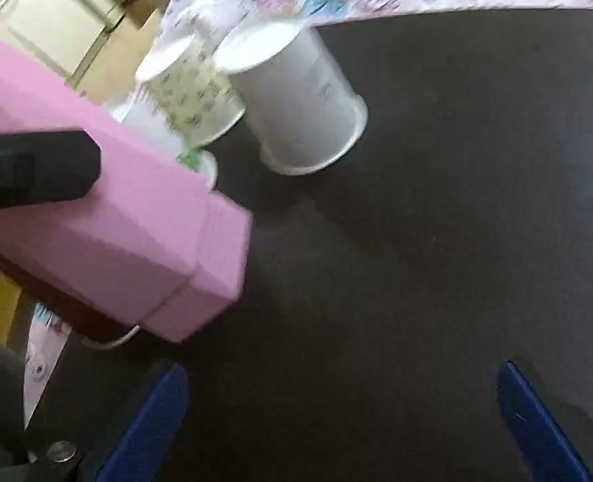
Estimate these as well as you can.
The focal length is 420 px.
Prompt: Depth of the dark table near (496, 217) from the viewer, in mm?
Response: It's roughly 192 mm from the lens.

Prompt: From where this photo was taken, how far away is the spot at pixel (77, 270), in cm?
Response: Maybe 12.2 cm.

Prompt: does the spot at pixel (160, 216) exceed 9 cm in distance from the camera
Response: yes

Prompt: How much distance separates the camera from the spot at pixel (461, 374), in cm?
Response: That's 16.7 cm.

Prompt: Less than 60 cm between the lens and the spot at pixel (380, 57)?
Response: yes

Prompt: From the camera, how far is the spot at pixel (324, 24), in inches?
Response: The depth is 13.1 in.

